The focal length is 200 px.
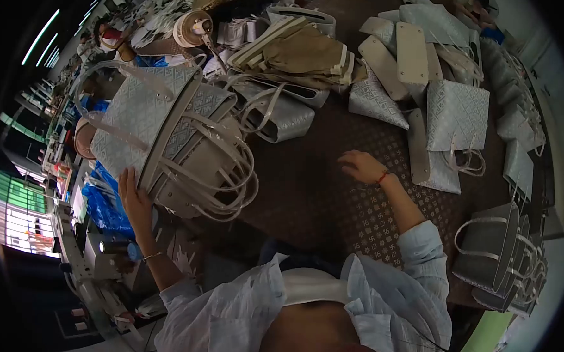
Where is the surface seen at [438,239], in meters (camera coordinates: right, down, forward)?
(0.318, 0.131, 0.287)

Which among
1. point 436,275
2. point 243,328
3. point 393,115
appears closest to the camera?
point 243,328

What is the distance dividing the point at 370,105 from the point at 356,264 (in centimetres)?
58.1

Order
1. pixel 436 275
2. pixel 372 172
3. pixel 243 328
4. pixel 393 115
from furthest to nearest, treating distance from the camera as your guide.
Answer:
pixel 393 115, pixel 372 172, pixel 436 275, pixel 243 328

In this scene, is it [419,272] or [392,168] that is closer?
[419,272]

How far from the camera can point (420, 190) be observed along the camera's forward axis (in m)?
0.653

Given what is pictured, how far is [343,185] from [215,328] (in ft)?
2.067

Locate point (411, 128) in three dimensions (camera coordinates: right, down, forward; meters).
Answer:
(0.541, -0.203, 0.667)

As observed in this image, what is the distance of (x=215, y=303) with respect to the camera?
24.6 centimetres

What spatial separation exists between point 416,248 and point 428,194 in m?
0.492

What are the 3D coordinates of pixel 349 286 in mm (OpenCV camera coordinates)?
(104, 174, 256)

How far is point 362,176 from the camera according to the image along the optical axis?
1.383 feet

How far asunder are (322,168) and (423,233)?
18.58 inches

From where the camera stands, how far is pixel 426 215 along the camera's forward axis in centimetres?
62.5

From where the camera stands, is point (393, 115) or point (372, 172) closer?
point (372, 172)

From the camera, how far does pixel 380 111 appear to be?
2.109ft

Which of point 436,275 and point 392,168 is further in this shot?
point 392,168

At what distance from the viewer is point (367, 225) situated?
656mm

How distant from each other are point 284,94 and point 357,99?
27.6 cm

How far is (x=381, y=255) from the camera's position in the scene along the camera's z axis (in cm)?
61.9

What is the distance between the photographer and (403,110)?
67.6cm

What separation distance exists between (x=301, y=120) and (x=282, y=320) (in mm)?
576

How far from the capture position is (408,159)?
68.6 centimetres
